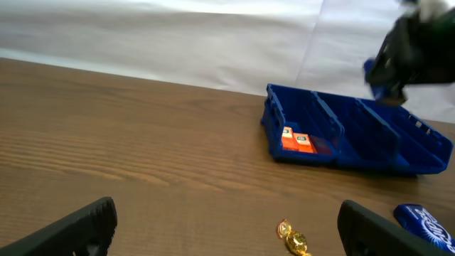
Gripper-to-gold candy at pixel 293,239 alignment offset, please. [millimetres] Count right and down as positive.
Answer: [+75, +157]
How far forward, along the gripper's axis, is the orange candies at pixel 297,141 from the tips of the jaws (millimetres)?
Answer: 285
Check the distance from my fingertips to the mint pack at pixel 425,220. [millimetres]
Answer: 337
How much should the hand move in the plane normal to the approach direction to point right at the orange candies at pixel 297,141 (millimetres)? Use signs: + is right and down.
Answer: [+112, +124]
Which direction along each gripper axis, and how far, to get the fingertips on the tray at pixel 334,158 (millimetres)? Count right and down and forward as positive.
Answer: [+166, +136, +253]
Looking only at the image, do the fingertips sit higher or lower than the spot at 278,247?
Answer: higher
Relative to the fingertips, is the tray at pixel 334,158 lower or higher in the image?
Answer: higher
